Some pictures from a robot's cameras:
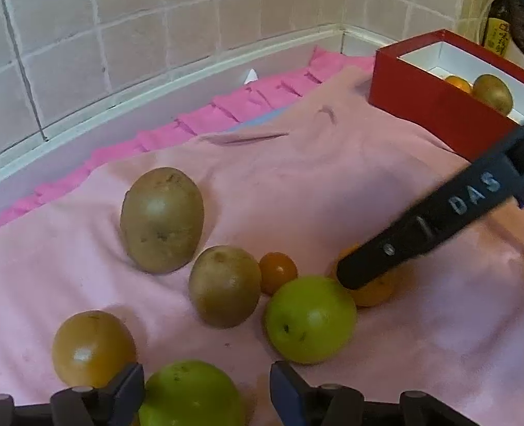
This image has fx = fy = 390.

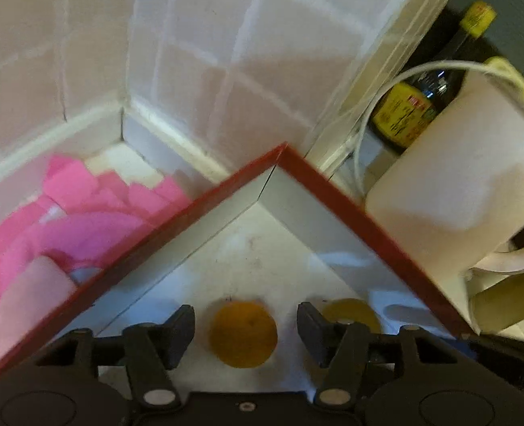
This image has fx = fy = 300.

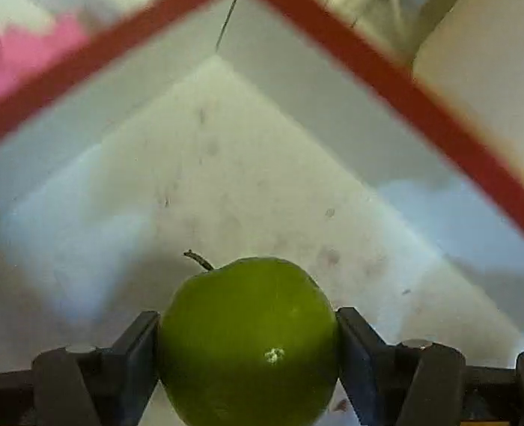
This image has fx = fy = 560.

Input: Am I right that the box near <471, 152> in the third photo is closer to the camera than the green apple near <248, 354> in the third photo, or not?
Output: No.
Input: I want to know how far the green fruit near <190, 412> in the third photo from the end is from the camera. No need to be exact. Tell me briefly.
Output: Roughly 13 cm.
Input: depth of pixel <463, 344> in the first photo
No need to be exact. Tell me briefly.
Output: Its depth is about 21 cm.
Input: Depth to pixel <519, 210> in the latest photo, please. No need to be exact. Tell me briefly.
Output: It's roughly 22 cm from the lens.
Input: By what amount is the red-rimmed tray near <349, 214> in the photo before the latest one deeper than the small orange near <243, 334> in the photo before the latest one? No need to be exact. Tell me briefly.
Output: I'd say 4 cm.
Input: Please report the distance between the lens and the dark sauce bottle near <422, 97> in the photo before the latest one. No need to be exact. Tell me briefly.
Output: Close to 34 cm.
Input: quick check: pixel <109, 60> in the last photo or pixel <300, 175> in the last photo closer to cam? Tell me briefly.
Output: It's pixel <109, 60> in the last photo.
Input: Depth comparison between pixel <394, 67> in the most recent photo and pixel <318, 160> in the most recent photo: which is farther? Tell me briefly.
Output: Pixel <318, 160> in the most recent photo.
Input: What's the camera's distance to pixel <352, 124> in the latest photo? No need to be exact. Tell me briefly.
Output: Maybe 24 cm.
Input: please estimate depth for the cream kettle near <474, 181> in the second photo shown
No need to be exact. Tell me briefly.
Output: Roughly 22 cm from the viewpoint.
